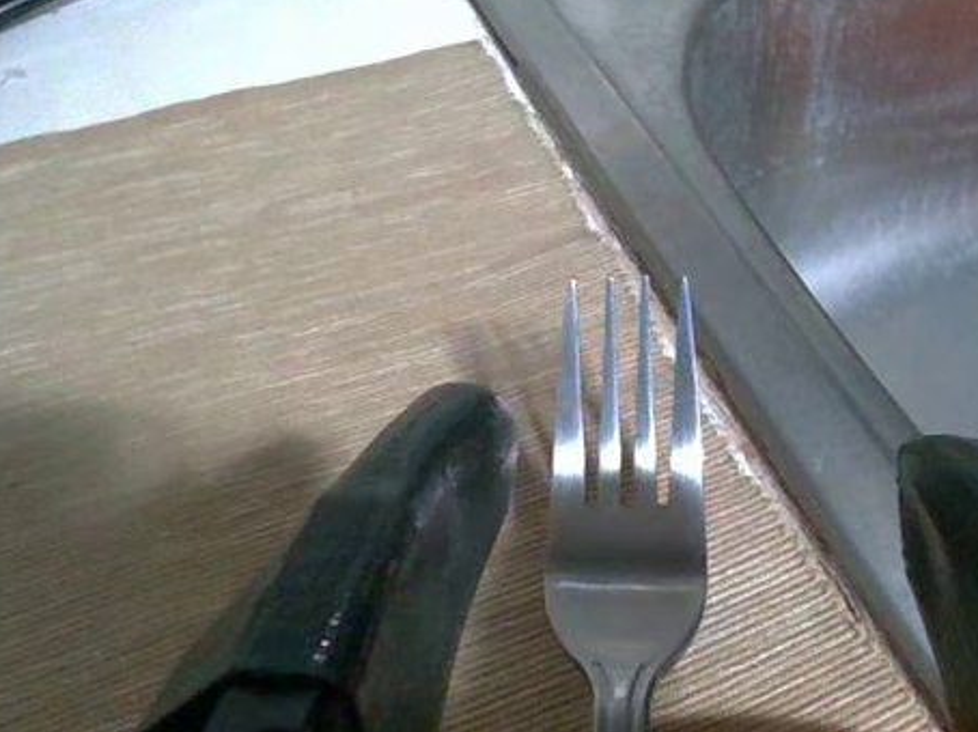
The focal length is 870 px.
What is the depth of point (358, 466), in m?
0.08
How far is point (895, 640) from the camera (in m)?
0.15
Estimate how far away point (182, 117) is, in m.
0.25
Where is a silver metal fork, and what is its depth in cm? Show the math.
Pixel: (621, 517)
Edges: (546, 590), (705, 590)
Apparent span = 705 − 546 = 159 px
Real span ≈ 2.5 cm
Distance = focal length × real span / apparent span = 870 × 2.5 / 159 = 13.7 cm
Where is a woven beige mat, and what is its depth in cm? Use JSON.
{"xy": [182, 257], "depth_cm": 21.0}
